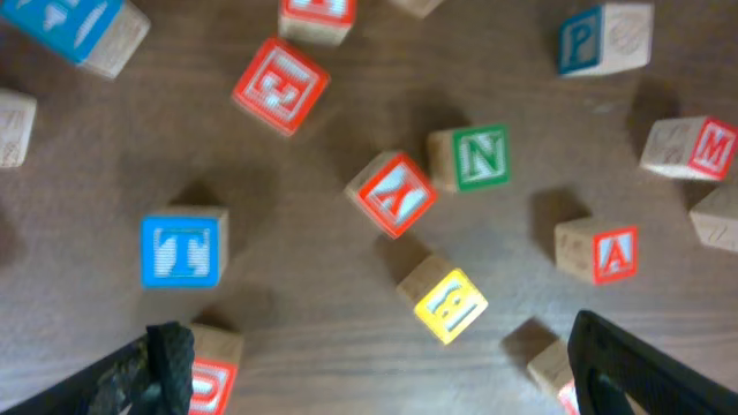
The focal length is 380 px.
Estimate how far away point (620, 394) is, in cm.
7.9
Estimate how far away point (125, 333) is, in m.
0.190
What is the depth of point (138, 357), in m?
0.075
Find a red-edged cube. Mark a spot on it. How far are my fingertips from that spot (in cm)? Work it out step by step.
Where the fingertips would meet: at (365, 340), depth: about 9.5 cm
Red-edged cube: at (316, 21), depth: about 15.9 cm
Forward = object depth - fingertip depth = 15.9 - 9.5 = 6.4 cm
Right of the fingertips: about -2.2 cm
Down from the fingertips: about -11.3 cm
Straight-line distance = sqrt(forward^2 + right^2 + down^2) = sqrt(6.4^2 + (-2.2)^2 + (-11.3)^2) = 13.2 cm
